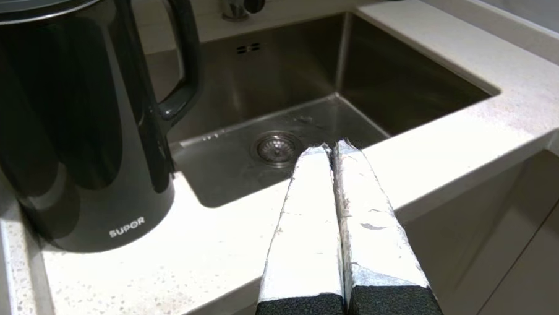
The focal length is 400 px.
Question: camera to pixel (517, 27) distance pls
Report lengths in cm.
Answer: Maybe 70.7 cm.

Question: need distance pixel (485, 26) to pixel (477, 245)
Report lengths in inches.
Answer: 16.1 in

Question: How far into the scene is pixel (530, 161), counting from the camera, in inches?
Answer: Its depth is about 23.0 in.

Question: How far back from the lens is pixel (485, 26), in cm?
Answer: I'd estimate 75.0 cm.

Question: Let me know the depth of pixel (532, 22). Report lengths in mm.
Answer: It's 692 mm away.

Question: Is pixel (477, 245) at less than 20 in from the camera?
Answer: nope

